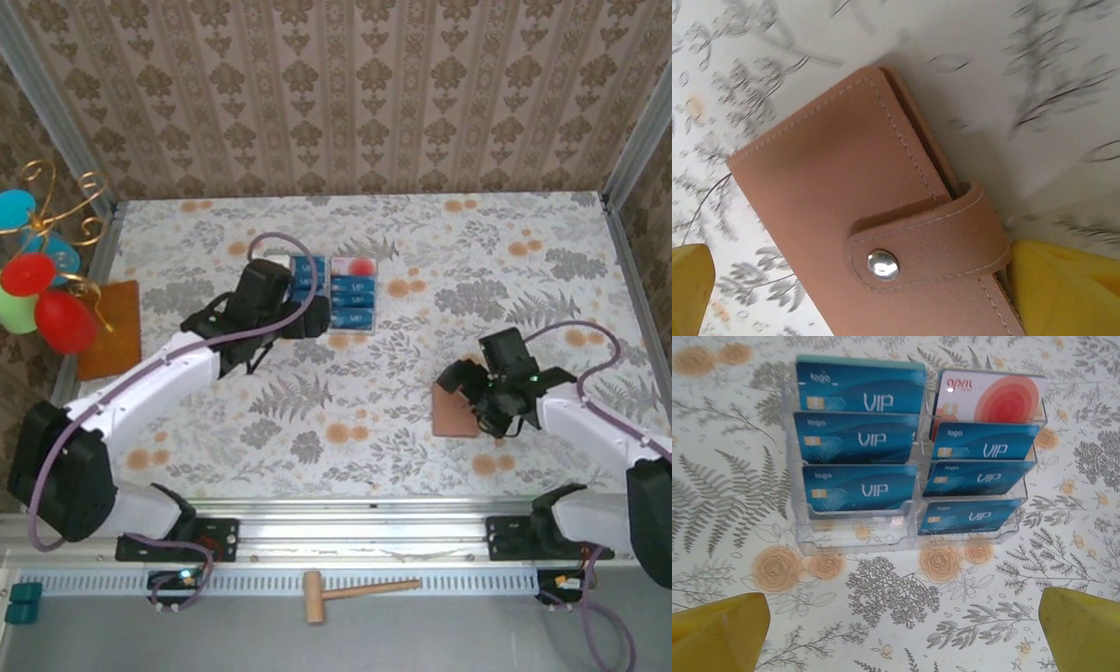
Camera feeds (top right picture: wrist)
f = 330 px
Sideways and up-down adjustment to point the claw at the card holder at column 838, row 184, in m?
That's 0.007 meters to the left and 0.016 meters up.
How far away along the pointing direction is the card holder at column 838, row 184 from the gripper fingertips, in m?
Still 0.013 meters.
